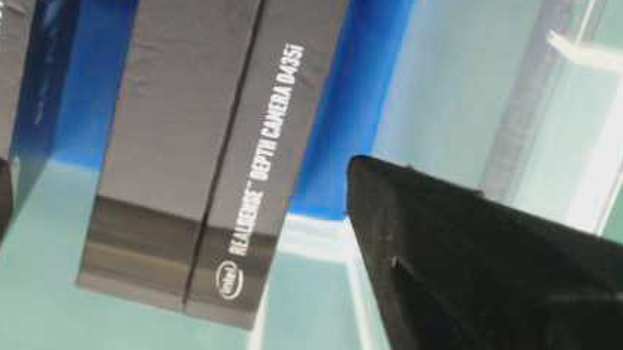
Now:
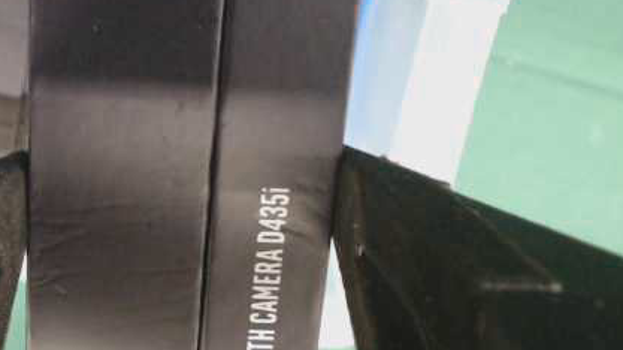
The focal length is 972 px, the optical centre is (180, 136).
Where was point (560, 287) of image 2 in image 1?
on the gripper
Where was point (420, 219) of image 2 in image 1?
on the gripper
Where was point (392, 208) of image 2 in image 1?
on the gripper
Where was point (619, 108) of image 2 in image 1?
out of view
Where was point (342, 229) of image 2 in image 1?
on the gripper
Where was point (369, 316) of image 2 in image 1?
on the gripper
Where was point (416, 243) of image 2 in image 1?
on the gripper
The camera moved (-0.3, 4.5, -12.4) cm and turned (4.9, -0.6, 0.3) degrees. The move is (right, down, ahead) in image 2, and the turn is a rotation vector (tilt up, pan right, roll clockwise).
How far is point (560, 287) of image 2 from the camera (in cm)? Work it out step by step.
Match in image 1: it moves with the camera, so can't triangulate
Depth ≈ 9.4 cm
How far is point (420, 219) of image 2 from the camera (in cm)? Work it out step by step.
Match in image 1: it moves with the camera, so can't triangulate
Depth ≈ 11.6 cm
